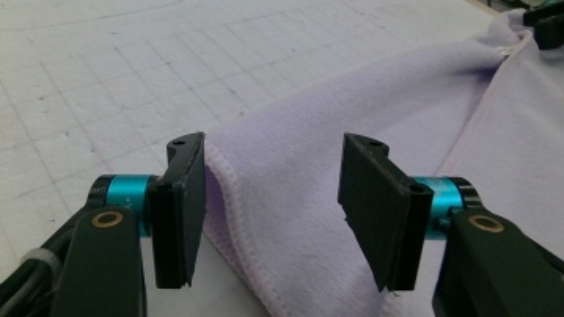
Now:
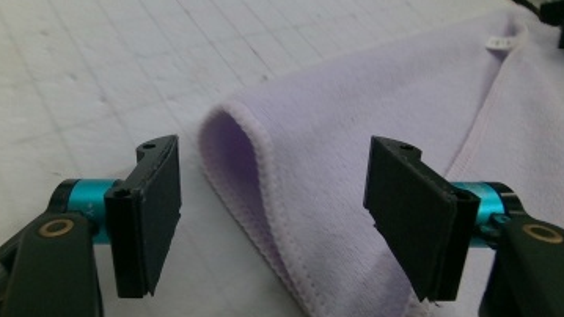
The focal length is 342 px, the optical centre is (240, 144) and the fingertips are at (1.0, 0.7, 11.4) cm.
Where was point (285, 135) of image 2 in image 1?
[253, 172]
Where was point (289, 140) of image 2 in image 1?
[258, 176]
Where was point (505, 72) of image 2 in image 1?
[497, 82]
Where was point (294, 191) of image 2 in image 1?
[263, 221]
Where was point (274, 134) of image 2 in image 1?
[241, 172]
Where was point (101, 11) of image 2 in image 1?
[90, 73]
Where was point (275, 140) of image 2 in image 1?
[242, 178]
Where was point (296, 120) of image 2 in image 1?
[267, 154]
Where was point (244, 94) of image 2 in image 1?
[216, 134]
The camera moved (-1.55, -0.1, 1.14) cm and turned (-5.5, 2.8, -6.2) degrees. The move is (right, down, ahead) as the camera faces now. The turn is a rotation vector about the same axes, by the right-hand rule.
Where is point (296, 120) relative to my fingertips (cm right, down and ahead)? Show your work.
Same point in image 1: (267, 154)
Lens distortion: small
With the camera's turn undone = (267, 154) rotated by (5.5, -2.8, 6.2) degrees = (251, 123)
Shift in x = 251 - 296 = -45 px
Pixels from centre = 251 - 240 = 11 px
Depth = (focal length · move right - pixels from centre · move ahead) / shift = (342 · (-1.55) - 11 · 1.14) / (-45) = (-530.1 - 12.54) / (-45) = -542.64 / (-45) = 12.1 cm
Right of the camera = (x - centre x) · depth / focal length = (296 - 240) · 12.1 / 342 = 2.0 cm
Down from the camera = (y - centre y) · depth / focal length = (120 - 144) · 12.1 / 342 = -0.8 cm
Offset = (right, down, depth) - fingertips = (2.0, -0.8, 12.1) - (1.0, 0.7, 11.4) = (1.0, -1.5, 0.7) cm
Between the fingers? maybe
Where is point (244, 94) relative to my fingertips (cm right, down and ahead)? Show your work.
Same point in image 1: (216, 134)
Lens distortion: small
With the camera's turn undone = (216, 134) rotated by (5.5, -2.8, 6.2) degrees = (202, 97)
Shift in x = 202 - 244 = -42 px
Pixels from centre = 202 - 240 = -38 px
Depth = (focal length · move right - pixels from centre · move ahead) / shift = (342 · (-1.55) - (-38) · 1.14) / (-42) = (-530.1 - (-43.32)) / (-42) = -486.78 / (-42) = 11.6 cm
Right of the camera = (x - centre x) · depth / focal length = (244 - 240) · 11.6 / 342 = 0.1 cm
Down from the camera = (y - centre y) · depth / focal length = (94 - 144) · 11.6 / 342 = -1.7 cm
Offset = (right, down, depth) - fingertips = (0.1, -1.7, 11.6) - (1.0, 0.7, 11.4) = (-0.9, -2.4, 0.2) cm
Between the fingers? no
